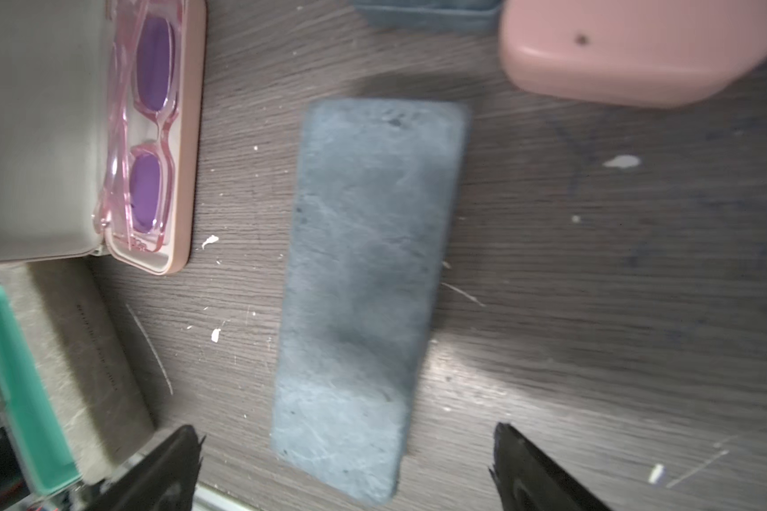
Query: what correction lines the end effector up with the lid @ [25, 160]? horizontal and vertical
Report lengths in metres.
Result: 0.194m left, 0.063m up
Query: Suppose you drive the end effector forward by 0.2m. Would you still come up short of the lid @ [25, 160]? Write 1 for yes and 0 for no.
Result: 0
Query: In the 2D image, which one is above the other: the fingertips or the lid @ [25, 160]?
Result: the lid @ [25, 160]
